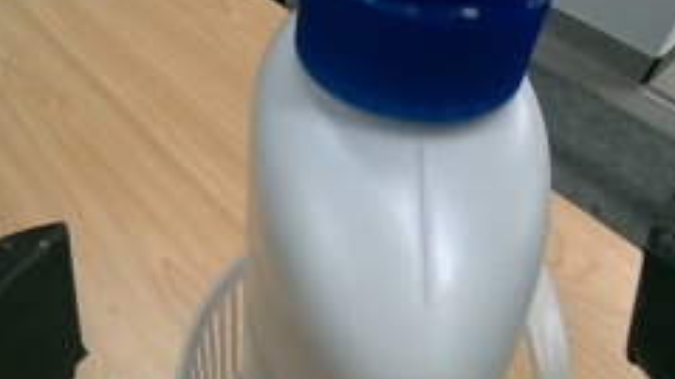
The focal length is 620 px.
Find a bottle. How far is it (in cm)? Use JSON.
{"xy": [396, 216], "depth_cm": 8.5}
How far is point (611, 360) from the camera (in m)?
0.30
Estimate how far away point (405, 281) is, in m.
0.08
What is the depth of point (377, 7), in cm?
8.0
